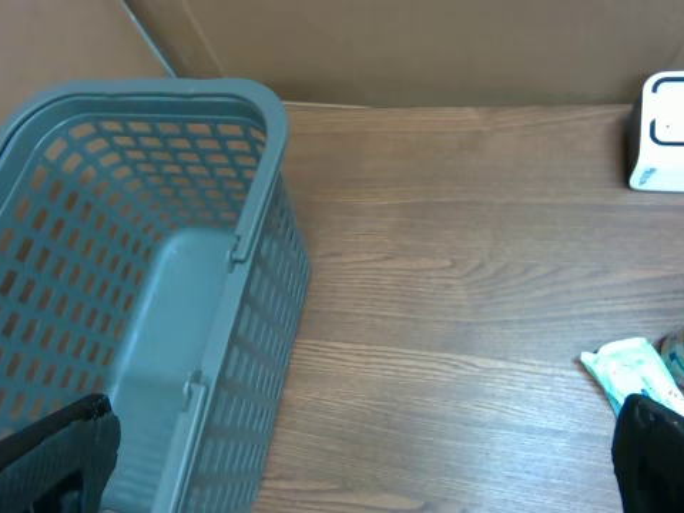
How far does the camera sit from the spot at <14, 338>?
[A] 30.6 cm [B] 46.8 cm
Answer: B
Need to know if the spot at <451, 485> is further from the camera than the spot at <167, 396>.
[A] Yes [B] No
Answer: B
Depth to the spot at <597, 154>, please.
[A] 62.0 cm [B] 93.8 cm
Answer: A
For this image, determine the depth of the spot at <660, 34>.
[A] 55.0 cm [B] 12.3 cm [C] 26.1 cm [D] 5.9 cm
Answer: A
